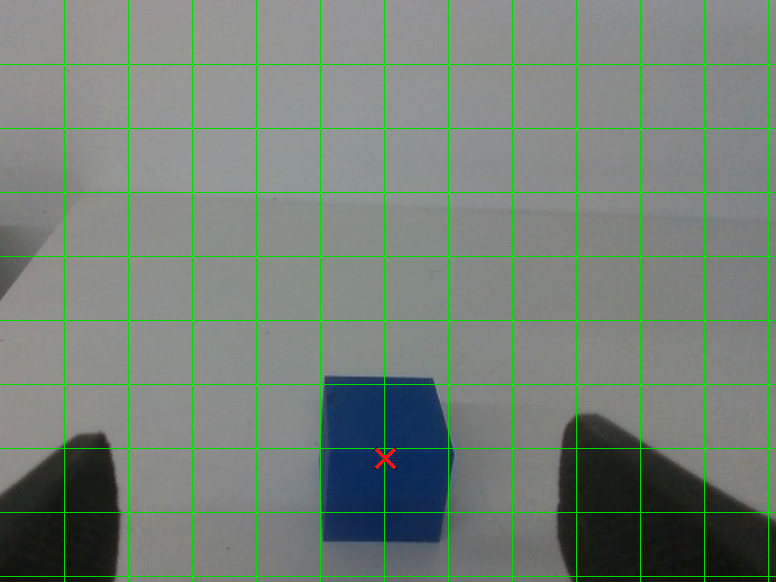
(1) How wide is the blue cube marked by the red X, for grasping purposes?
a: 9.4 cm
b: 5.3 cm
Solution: b
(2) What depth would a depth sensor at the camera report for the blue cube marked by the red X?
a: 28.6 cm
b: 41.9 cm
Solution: a
